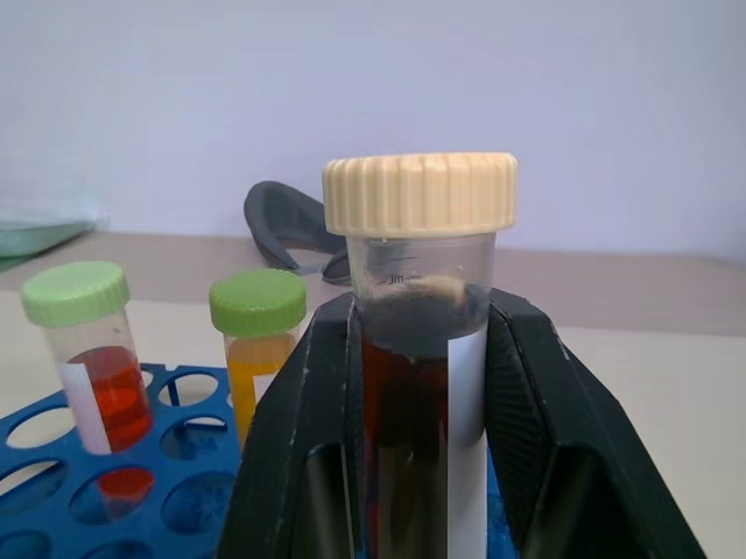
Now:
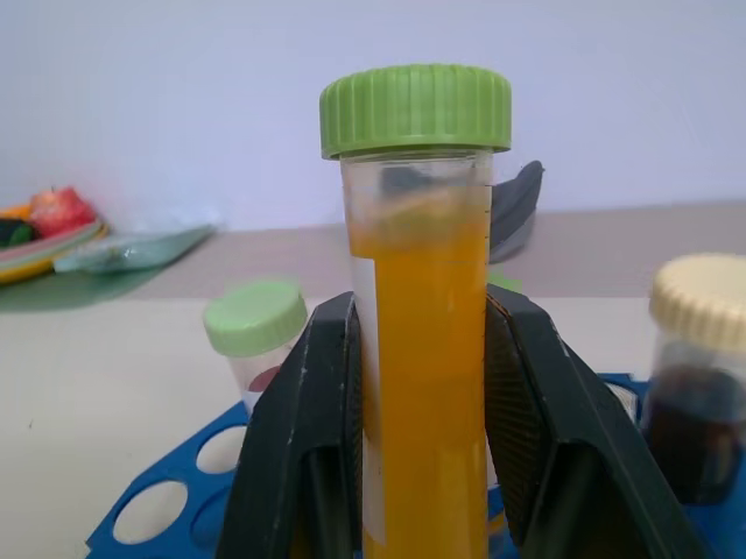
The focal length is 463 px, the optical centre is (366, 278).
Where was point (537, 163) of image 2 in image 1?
hidden
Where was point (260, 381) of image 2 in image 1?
[77, 358]
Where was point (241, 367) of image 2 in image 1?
[58, 343]
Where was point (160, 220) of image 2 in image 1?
[31, 210]
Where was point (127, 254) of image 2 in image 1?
out of view
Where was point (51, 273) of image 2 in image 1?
out of view
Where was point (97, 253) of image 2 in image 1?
out of view
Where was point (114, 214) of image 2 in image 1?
out of view
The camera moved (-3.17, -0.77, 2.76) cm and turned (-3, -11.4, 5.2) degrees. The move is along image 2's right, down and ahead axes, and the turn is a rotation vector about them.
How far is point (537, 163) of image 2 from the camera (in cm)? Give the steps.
Same point in image 1: hidden, so can't triangulate
Estimated depth ~ 47.0 cm
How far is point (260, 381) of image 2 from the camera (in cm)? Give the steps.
Same point in image 1: (77, 358)
Lens distortion: small
With the camera's turn undone = (77, 358) rotated by (3, 11.4, -5.2) degrees = (200, 346)
Shift in x = 200 - 260 = -60 px
Pixels from centre = 200 - 366 = -166 px
Depth = (focal length * move right - pixels from centre * move ahead) / shift = (463 * (-3.17) - (-166) * 2.76) / (-60) = (-1467.71 - (-458.16)) / (-60) = -1009.55 / (-60) = 16.8 cm
